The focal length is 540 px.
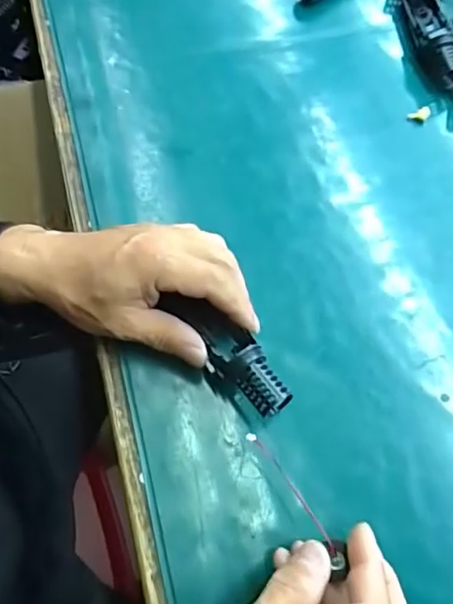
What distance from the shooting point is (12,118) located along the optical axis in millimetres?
637

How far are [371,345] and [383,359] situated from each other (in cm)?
1.3

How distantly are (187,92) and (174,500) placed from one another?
329mm

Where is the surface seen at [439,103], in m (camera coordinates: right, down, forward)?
(0.194, -0.181, 0.498)

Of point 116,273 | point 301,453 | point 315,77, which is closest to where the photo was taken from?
point 116,273

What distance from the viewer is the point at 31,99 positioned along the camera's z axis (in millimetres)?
635

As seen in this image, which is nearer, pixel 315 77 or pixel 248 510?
pixel 248 510

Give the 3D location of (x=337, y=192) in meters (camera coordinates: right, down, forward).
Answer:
(0.089, -0.088, 0.435)

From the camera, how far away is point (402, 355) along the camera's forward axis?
38.3 cm

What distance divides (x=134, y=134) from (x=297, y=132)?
0.444 ft

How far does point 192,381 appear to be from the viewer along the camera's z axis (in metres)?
0.372

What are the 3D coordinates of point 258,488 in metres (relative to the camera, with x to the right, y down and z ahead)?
(0.020, 0.117, 0.343)

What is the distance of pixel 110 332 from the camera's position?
0.338 m

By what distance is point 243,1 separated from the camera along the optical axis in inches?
19.84

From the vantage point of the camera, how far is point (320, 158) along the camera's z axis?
1.460 ft

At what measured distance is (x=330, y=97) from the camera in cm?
46.3

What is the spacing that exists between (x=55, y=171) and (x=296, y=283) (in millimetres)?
400

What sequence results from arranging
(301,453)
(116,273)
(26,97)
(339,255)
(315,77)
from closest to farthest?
(116,273), (301,453), (339,255), (315,77), (26,97)

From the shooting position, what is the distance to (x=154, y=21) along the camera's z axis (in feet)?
1.641

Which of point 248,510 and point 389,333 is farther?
point 389,333

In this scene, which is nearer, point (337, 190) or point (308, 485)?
point (308, 485)

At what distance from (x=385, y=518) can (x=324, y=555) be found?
73mm

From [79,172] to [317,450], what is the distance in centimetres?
27.2
